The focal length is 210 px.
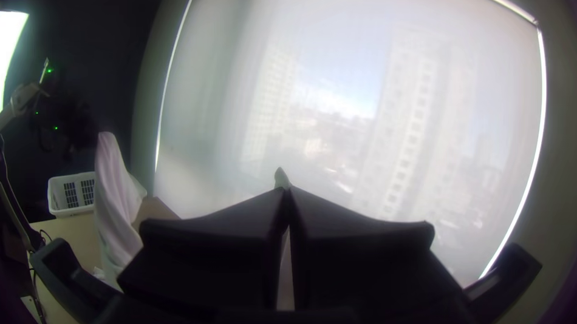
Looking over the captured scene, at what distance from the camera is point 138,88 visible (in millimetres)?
1306

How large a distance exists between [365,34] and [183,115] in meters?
0.968

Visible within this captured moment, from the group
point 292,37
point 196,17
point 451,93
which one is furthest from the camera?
point 196,17

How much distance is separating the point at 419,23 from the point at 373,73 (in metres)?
0.258

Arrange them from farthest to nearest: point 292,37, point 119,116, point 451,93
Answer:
1. point 119,116
2. point 292,37
3. point 451,93

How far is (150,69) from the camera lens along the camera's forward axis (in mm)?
1188

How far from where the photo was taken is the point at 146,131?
127.3cm

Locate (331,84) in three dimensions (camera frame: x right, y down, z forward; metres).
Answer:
(0.147, -0.263, 0.665)

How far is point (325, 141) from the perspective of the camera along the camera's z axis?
2.322 feet

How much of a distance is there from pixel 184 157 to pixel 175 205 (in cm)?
36.2

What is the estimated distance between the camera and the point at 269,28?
0.728m

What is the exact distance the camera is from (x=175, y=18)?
3.344 feet

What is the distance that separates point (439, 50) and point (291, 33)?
553 mm

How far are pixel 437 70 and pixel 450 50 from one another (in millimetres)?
97

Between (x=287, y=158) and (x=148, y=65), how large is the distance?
134.7 centimetres

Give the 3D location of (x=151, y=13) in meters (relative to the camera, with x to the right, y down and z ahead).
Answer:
(-1.169, -1.204, 1.123)

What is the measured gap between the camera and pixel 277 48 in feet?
2.388

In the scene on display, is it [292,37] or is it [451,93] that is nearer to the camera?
[451,93]

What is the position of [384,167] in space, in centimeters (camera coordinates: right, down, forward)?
(31.2, 2.3, 63.4)

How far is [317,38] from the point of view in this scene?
25.66 inches

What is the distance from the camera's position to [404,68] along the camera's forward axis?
1.790 feet

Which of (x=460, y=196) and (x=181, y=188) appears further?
(x=181, y=188)
